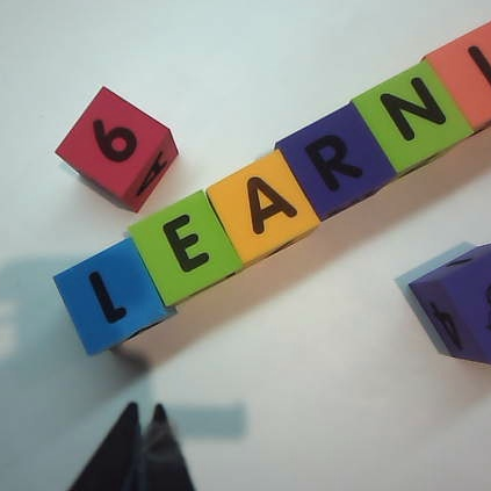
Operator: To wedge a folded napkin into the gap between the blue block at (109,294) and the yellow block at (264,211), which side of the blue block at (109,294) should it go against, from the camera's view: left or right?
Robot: right
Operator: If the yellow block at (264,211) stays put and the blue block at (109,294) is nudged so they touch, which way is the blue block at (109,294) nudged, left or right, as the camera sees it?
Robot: right
